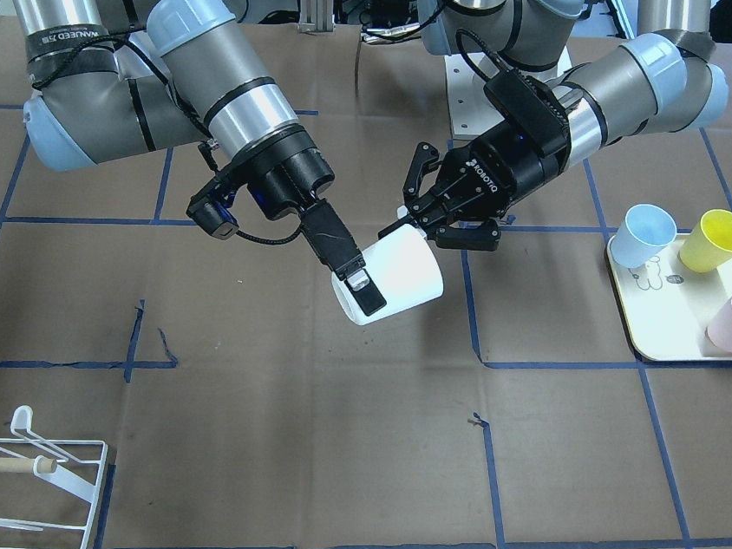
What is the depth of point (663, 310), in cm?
92.0
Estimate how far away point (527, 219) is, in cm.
99.4
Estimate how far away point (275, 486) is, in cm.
77.0
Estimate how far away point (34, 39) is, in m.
0.578
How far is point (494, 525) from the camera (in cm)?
76.2
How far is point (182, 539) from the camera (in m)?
0.734
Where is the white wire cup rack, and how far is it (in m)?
(53, 511), 0.741 m
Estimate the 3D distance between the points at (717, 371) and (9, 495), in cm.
96.9
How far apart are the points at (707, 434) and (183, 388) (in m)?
0.722
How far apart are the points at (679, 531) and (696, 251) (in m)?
0.408
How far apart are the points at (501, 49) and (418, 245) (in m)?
0.588
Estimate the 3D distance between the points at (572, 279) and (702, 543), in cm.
39.1
